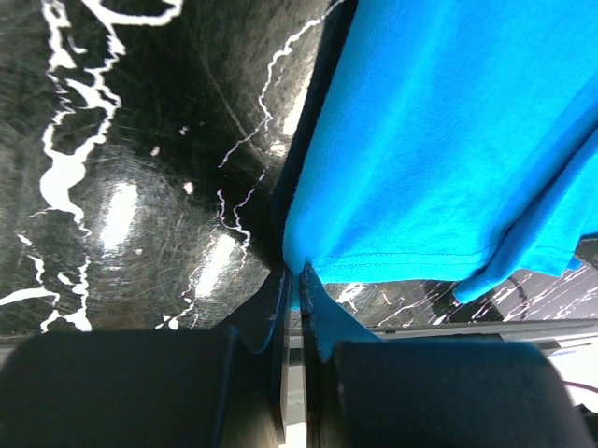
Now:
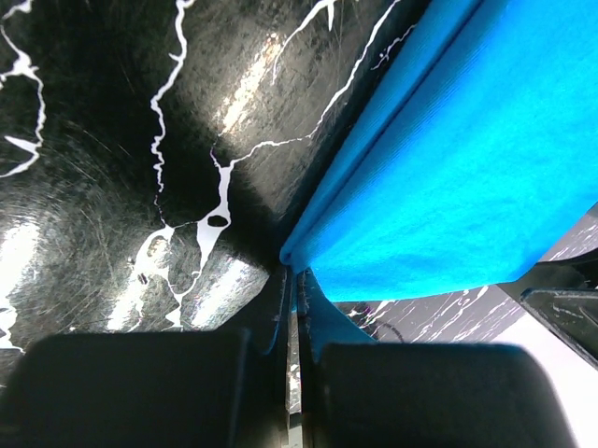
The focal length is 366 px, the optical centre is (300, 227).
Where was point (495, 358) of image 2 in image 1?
on the gripper
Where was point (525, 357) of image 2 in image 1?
on the gripper
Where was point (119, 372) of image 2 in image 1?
on the gripper
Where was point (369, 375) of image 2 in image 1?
on the gripper
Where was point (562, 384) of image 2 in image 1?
on the gripper
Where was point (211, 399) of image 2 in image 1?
on the gripper
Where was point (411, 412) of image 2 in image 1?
on the gripper
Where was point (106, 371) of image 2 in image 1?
on the gripper
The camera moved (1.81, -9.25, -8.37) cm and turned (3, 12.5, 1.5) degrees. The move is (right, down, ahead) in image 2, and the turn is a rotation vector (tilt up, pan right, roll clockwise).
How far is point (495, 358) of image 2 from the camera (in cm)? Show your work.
Match in image 1: it moves with the camera, so can't triangulate
Depth ≈ 3.2 cm
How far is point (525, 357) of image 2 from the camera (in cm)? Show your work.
Match in image 1: it moves with the camera, so can't triangulate
Depth ≈ 3.2 cm
